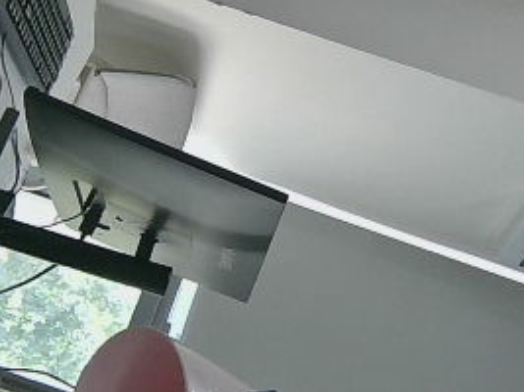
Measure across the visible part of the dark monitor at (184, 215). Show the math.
True size ≈ 31.3 cm
Opposite edges: (36, 153), (266, 249)
Size in pixels = √((266 - 36)² + (249 - 153)²) = 249 px
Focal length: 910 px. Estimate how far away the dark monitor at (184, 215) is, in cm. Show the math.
Distance = focal length · true size / size in pixels = 910 · 31.3 / 249 = 114.4 cm
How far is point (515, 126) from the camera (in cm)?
240.7
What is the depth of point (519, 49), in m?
2.401
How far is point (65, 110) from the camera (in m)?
1.007
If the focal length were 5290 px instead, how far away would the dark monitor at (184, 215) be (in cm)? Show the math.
Distance = focal length · true size / size in pixels = 5290 · 31.3 / 249 = 665.0 cm
